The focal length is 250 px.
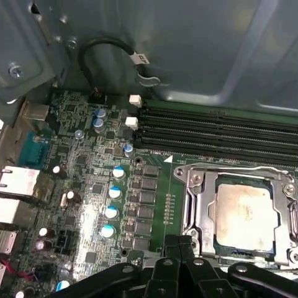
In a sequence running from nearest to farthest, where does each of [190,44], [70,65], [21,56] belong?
[21,56] → [190,44] → [70,65]

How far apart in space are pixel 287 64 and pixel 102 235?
0.543ft

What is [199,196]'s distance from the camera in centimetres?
17.4

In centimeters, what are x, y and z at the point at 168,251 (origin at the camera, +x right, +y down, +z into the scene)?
(1.0, 5.5, 13.0)

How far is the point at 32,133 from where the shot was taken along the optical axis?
18.8 centimetres

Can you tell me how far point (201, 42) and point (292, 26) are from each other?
0.171ft

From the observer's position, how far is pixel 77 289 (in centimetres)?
8.6

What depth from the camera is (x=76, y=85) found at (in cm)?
20.7

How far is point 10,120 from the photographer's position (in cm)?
16.6

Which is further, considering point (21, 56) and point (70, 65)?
point (70, 65)

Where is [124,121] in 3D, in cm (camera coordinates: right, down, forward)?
(-2.0, -2.2, 20.2)

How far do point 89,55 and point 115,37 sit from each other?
0.082 ft

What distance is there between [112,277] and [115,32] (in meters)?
0.139

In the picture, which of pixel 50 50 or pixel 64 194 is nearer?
pixel 50 50

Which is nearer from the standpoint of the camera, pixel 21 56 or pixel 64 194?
pixel 21 56

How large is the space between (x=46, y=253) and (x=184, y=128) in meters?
0.132

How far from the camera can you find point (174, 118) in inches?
7.95

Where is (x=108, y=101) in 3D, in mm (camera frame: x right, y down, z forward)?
(-34, -40, 210)

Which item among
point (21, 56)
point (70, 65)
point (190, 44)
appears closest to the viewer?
point (21, 56)

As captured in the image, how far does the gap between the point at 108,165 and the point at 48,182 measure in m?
0.043

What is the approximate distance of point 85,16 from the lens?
0.148 meters

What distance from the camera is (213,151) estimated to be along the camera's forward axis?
19.0 cm

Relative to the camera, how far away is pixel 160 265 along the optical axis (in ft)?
0.357
